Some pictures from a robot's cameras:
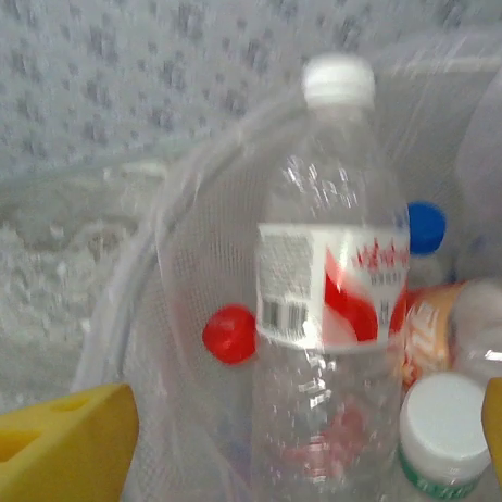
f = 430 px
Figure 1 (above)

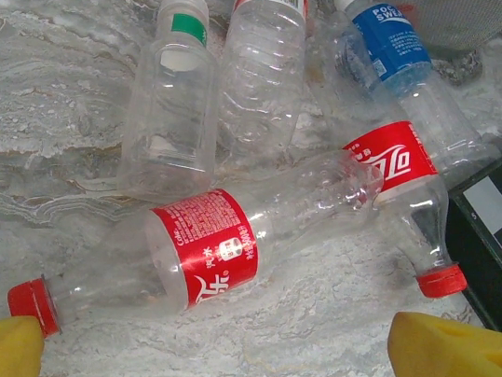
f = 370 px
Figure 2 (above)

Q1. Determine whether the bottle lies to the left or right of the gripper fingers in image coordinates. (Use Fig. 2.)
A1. left

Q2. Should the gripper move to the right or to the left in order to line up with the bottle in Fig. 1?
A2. right

